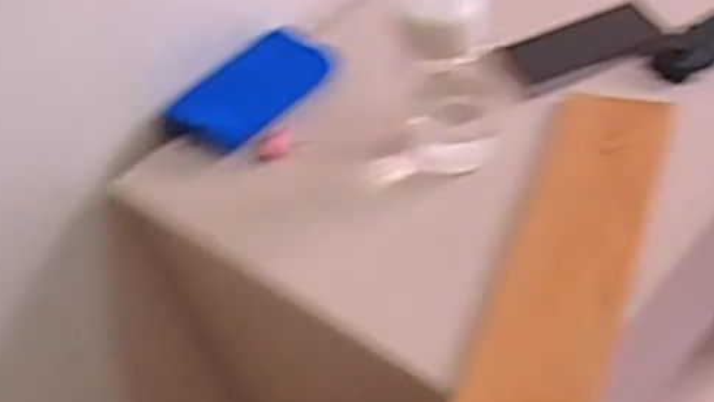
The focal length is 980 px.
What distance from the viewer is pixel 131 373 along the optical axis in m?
1.093

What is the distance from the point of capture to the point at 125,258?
1.006 m

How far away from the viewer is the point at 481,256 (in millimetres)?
769

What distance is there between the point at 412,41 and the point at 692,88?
0.319 metres

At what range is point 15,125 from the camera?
1.258m

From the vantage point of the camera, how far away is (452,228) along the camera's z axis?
0.803m

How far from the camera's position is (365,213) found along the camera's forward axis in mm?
843

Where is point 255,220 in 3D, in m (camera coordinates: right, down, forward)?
(-0.080, 0.018, 0.846)

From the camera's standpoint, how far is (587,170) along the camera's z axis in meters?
0.817

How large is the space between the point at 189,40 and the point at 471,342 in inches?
30.49

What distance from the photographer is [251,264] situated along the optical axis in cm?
81.1

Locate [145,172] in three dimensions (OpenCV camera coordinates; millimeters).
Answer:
(-180, -23, 925)

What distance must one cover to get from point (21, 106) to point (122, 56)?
0.461ft

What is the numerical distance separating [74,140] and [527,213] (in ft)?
2.311

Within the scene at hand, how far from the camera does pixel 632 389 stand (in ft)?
3.886

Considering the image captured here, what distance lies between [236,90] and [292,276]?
237 millimetres

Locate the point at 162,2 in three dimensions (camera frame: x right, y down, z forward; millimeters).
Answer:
(-237, -248, 1339)
